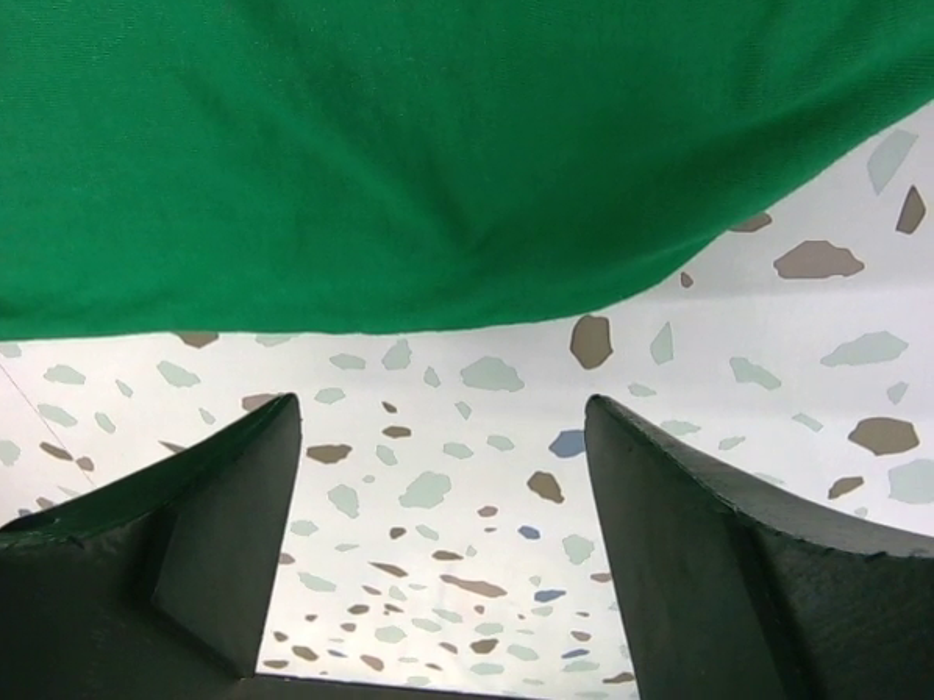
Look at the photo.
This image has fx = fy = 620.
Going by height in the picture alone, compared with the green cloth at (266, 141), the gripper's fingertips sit lower.
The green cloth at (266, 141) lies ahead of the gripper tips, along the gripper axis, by 5.2cm.
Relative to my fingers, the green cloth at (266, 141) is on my left.
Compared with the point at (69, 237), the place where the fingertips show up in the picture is lower.
